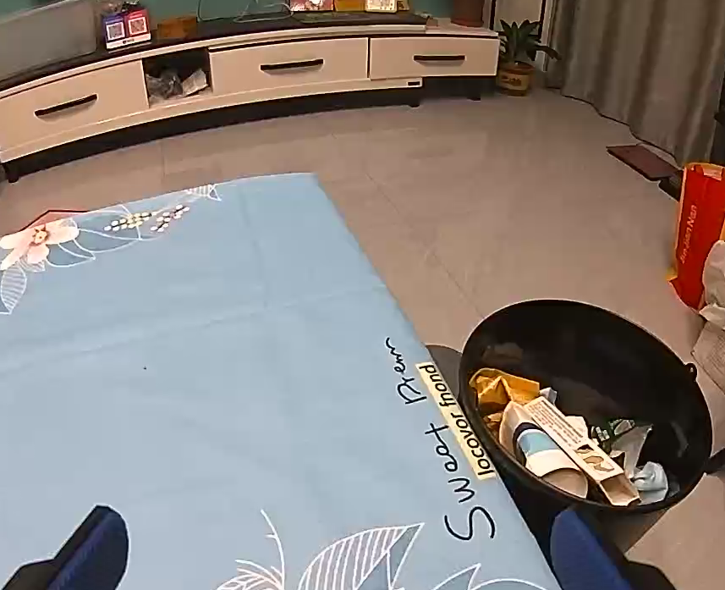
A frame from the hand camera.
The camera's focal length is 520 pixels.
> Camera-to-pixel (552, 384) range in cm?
51.0 cm
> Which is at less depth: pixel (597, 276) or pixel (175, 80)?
Pixel (597, 276)
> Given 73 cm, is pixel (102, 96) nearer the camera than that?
Nope
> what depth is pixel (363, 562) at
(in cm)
27.8 cm
